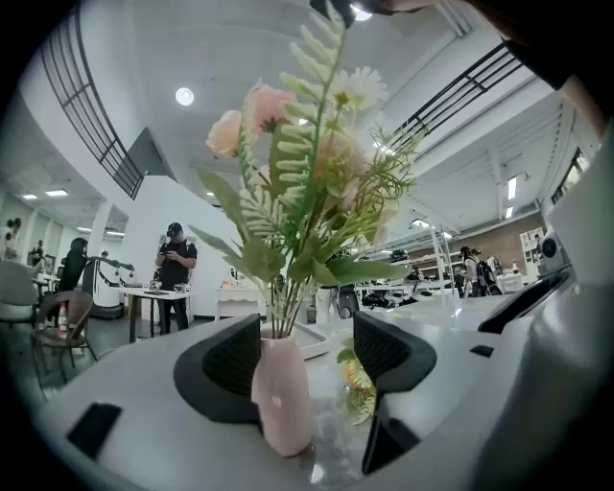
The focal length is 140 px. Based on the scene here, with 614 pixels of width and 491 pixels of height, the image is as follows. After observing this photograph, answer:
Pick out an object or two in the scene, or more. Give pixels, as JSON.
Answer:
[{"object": "small pink vase", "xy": [283, 393]}]

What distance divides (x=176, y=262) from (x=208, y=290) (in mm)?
1617

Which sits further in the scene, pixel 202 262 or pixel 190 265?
pixel 202 262

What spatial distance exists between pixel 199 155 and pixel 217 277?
5183 millimetres

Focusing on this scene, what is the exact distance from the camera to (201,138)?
12.394 feet

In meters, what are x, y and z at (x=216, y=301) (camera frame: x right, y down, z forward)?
(-1.814, 1.127, 2.478)

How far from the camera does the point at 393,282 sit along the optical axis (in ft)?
7.529

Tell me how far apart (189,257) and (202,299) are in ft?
5.380

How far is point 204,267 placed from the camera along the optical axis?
277.0 centimetres

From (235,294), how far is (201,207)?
2.276m

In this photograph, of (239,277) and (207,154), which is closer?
(239,277)

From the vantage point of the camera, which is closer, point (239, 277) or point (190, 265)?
point (190, 265)

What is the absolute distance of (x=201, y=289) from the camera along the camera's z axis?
262.4cm

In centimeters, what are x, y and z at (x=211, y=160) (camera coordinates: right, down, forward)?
(-402.3, -352.4, 487.5)

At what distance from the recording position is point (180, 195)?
283.6 centimetres

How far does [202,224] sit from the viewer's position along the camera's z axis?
296.5 centimetres

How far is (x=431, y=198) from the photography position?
256.6 cm

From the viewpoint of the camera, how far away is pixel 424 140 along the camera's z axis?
156.4 centimetres
